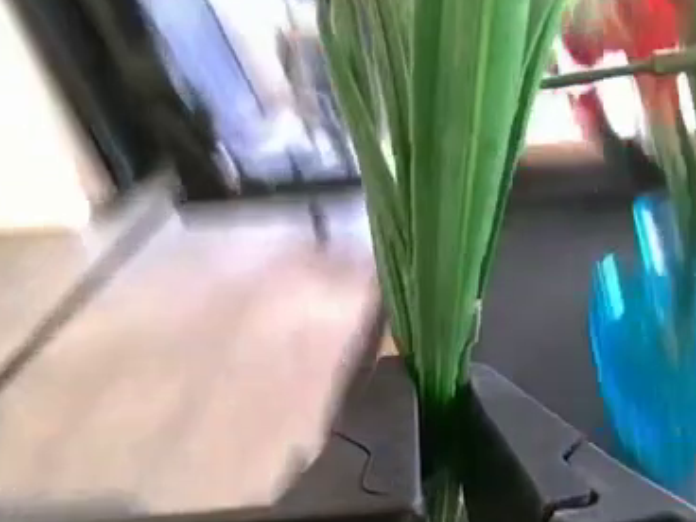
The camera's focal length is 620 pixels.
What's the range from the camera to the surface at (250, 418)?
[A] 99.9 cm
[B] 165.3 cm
B
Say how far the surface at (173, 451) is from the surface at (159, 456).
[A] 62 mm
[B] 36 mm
B
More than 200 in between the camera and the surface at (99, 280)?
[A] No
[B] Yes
A
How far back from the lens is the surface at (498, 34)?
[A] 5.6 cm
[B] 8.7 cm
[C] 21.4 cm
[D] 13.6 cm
B
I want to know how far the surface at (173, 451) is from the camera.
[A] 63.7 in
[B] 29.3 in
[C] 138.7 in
A
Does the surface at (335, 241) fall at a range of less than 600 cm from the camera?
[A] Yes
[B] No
A
